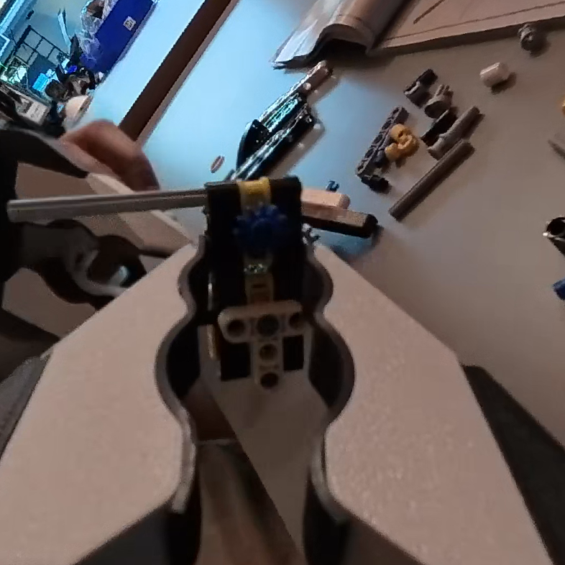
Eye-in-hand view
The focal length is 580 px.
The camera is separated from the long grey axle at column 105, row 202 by 16.4 cm.
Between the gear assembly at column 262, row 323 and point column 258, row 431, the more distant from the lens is point column 258, row 431.
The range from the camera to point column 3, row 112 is 158.6 cm.
